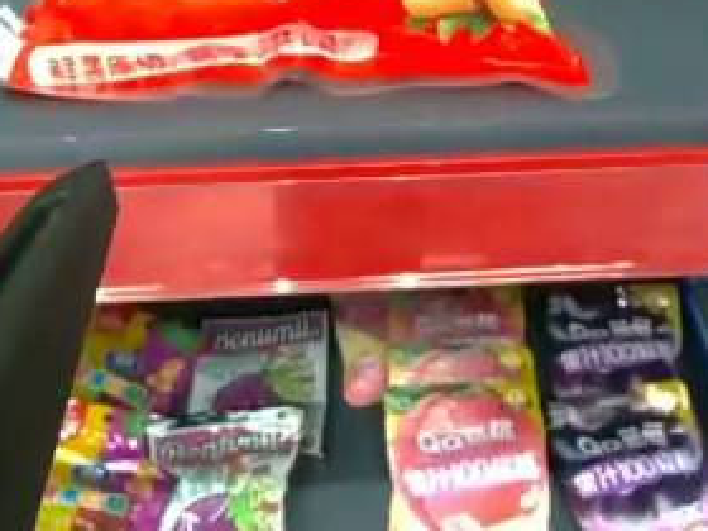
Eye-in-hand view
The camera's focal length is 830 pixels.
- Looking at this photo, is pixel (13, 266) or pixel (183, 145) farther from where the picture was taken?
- pixel (183, 145)
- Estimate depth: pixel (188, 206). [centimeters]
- 23.5 cm
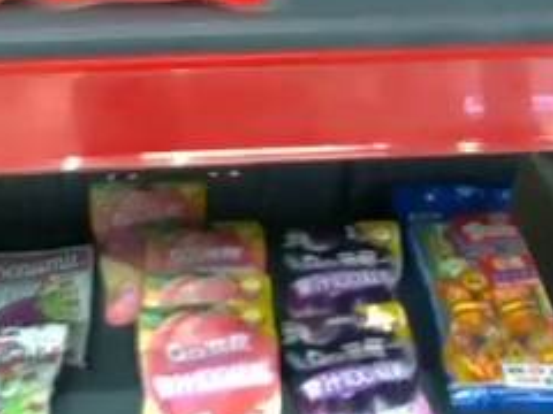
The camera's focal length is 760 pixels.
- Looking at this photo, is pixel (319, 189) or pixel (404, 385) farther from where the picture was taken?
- pixel (319, 189)
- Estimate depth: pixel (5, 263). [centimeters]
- 69.2 cm
